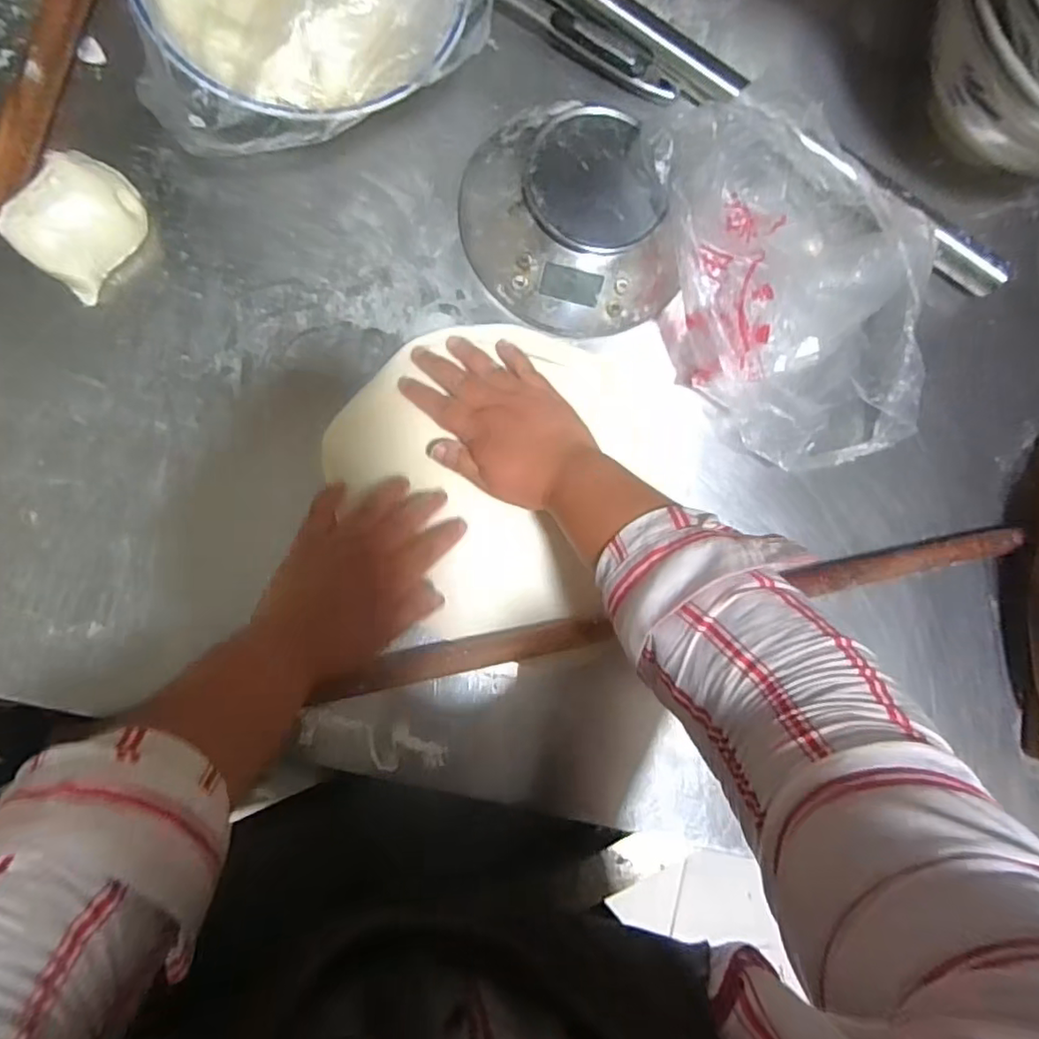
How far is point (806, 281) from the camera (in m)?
0.434
